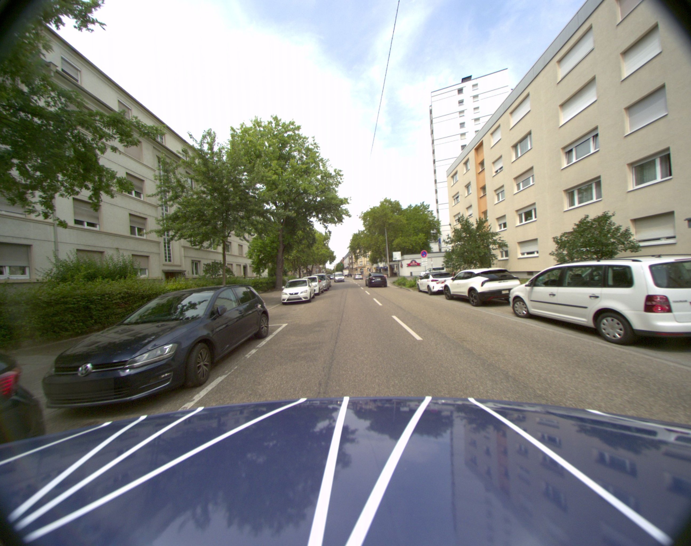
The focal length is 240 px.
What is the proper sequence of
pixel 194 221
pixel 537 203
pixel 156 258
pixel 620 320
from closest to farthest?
1. pixel 620 320
2. pixel 194 221
3. pixel 537 203
4. pixel 156 258

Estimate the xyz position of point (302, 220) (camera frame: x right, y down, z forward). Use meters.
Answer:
(-4.38, -5.46, 24.18)

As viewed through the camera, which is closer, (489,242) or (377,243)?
(489,242)

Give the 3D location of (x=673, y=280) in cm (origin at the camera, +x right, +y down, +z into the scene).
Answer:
(647, 10, 481)

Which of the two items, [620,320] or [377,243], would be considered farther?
[377,243]

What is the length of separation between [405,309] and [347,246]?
5540 cm

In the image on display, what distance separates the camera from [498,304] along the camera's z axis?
32.8 ft

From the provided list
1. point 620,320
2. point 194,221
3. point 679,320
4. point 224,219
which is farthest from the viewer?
point 194,221

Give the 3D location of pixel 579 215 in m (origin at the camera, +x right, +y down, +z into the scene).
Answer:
(14.19, -3.67, 14.78)

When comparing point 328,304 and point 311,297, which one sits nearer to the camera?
point 328,304

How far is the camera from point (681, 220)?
399 inches

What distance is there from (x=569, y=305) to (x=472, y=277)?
15.2 ft

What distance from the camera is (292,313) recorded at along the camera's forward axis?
11.1m

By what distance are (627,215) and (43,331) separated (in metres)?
23.3

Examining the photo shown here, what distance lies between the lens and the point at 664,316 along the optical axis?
13.4 ft

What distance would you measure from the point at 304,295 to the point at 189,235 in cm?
638

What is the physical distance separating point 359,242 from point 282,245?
35266 millimetres

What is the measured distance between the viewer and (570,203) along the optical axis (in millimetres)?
15702

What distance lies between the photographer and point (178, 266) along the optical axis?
2252 cm

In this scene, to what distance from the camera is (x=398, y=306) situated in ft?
33.8

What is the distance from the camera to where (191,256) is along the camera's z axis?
2437 centimetres

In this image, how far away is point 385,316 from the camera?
327 inches

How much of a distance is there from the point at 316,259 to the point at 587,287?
7501 centimetres
